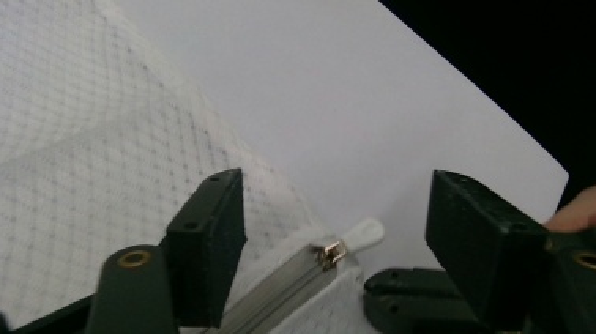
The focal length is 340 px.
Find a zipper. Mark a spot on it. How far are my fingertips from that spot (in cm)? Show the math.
Where the fingertips would meet: at (333, 195), depth ≈ 11.2 cm
Zipper: at (308, 271), depth ≈ 14.0 cm
Ahead = object depth - fingertip depth = 14.0 - 11.2 = 2.8 cm
Right of the fingertips ≈ -0.8 cm
Down from the fingertips ≈ 3.2 cm
Total distance = √(ahead² + right² + down²) = √(2.8² + (-0.8)² + 3.2²) = 4.3 cm
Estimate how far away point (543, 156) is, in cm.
28.3
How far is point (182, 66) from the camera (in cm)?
19.3
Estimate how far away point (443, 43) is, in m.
0.33
